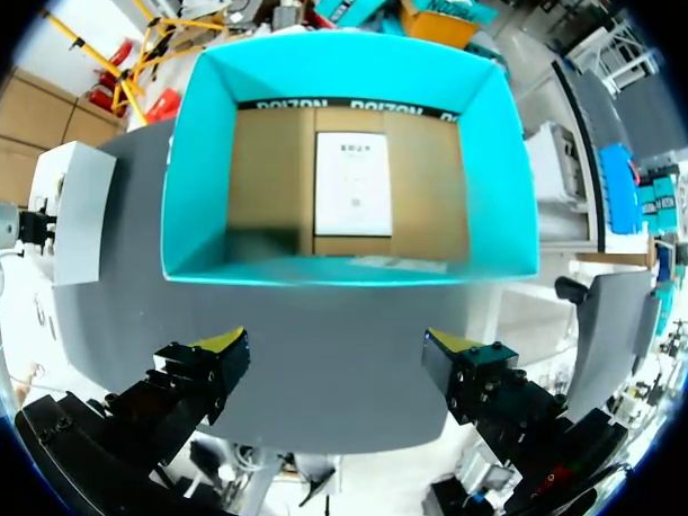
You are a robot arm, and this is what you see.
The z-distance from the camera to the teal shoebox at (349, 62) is 233mm.
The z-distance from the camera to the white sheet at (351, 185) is 344mm.
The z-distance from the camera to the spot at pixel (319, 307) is 351mm.
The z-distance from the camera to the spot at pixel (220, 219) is 313mm.
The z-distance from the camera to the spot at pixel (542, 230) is 363mm.
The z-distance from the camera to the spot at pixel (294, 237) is 344mm.
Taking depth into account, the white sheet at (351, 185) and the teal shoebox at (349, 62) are 182mm apart.
